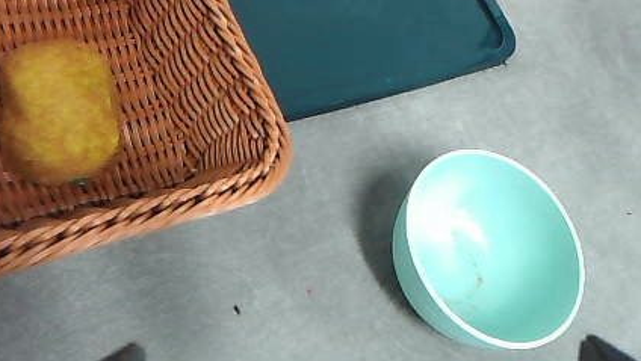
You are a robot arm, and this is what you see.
Quick one: lateral offset from the jaws to the brown wicker basket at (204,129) (centimeters)?
The off-center distance of the brown wicker basket from the gripper centerline is 8.8 cm to the left.

distance camera the brown wicker basket
(in centimeters)
The brown wicker basket is at a depth of 37.3 cm.

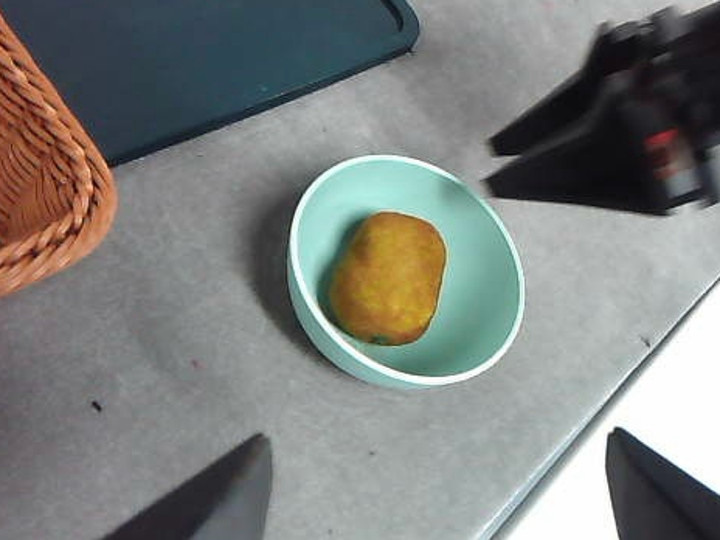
Quick one: lateral offset from the jaws to the bowl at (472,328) (centimeters)?
The off-center distance of the bowl from the gripper centerline is 1.4 cm to the right.

distance camera the orange-brown oval fruit
(in centimeters)
The orange-brown oval fruit is at a depth of 33.6 cm.

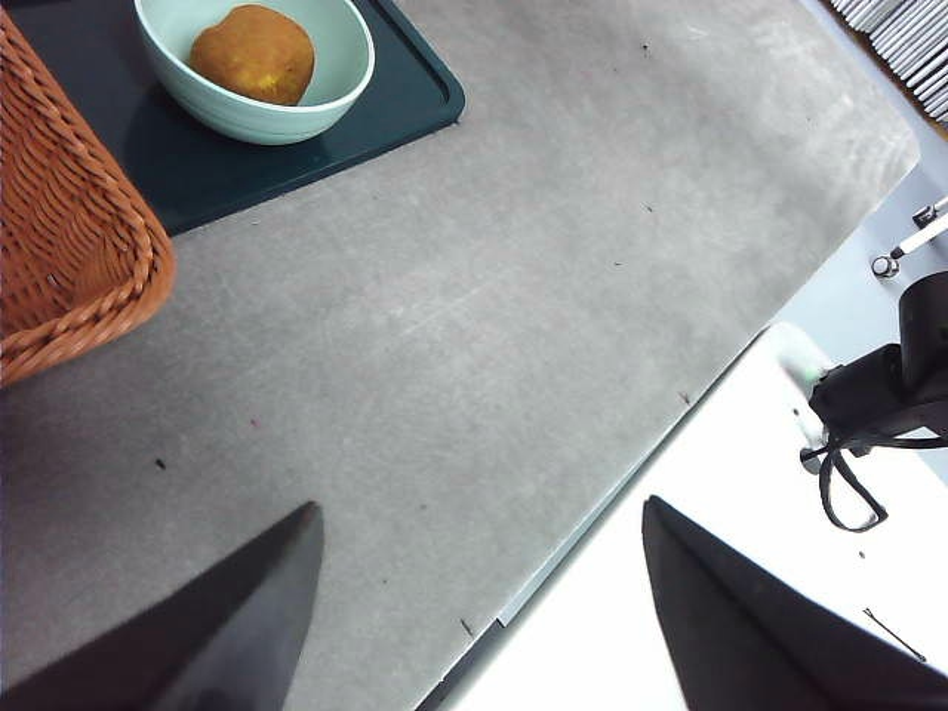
Quick one: lateral offset from the jaws to the orange-brown oval fruit (centimeters)?
The off-center distance of the orange-brown oval fruit from the gripper centerline is 12.1 cm to the left.

distance camera the brown wicker basket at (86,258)
(in centimeters)
The brown wicker basket is at a depth of 28.4 cm.

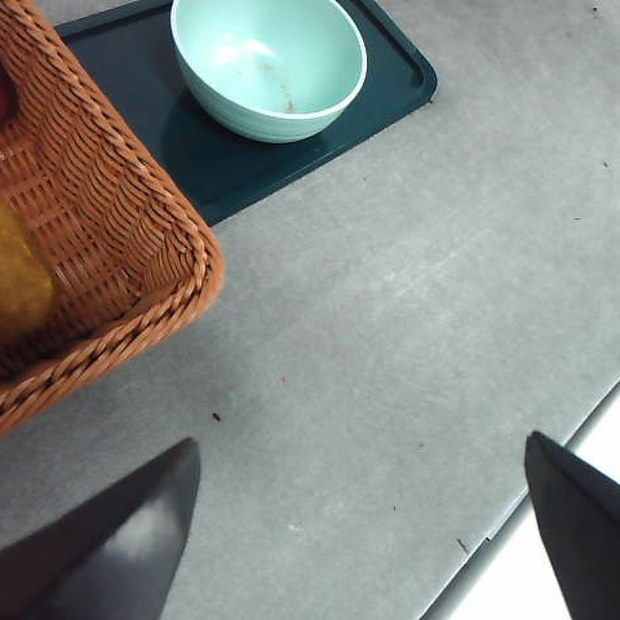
Quick one: lateral offset from the jaws to the black tray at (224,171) (centimeters)?
The off-center distance of the black tray from the gripper centerline is 9.2 cm to the left.

distance camera the black tray
(in centimeters)
The black tray is at a depth of 38.0 cm.

